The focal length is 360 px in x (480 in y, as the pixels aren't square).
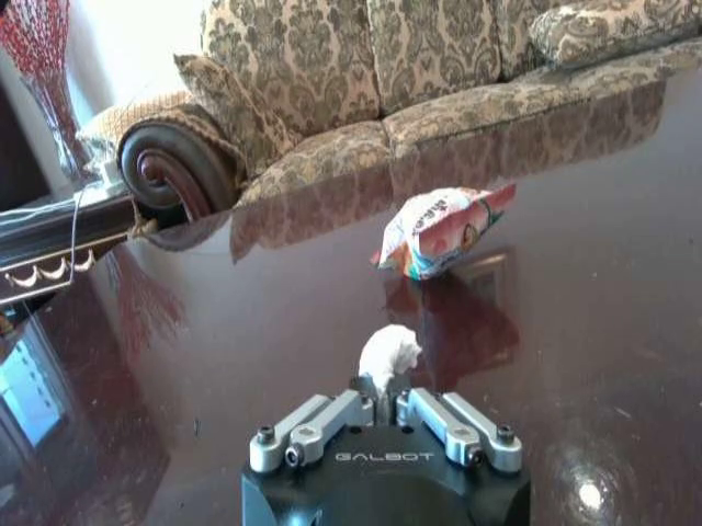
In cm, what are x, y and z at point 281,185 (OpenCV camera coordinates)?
(-22.1, -19.0, 106.9)

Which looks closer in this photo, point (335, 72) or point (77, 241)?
point (77, 241)

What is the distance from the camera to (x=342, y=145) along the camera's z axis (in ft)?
3.741

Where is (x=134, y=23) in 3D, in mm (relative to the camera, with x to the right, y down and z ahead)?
(-1086, -911, 1739)

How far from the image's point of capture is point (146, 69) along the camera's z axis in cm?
180.3

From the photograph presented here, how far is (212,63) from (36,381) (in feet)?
3.299

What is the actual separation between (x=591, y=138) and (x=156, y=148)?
1.101 meters

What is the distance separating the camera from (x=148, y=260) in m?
0.572

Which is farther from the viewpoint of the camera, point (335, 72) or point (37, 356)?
point (335, 72)

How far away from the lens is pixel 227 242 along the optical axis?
0.559 meters

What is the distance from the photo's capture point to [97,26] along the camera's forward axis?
1.745 m

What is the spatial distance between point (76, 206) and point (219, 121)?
0.547 m

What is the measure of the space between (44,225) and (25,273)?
6.53 inches

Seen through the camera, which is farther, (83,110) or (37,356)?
(83,110)

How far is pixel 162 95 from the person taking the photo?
1554 millimetres

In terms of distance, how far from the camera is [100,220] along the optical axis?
3.979 ft

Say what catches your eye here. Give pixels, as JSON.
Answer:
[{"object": "white paper scrap", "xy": [391, 353]}]

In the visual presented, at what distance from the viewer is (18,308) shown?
1279mm
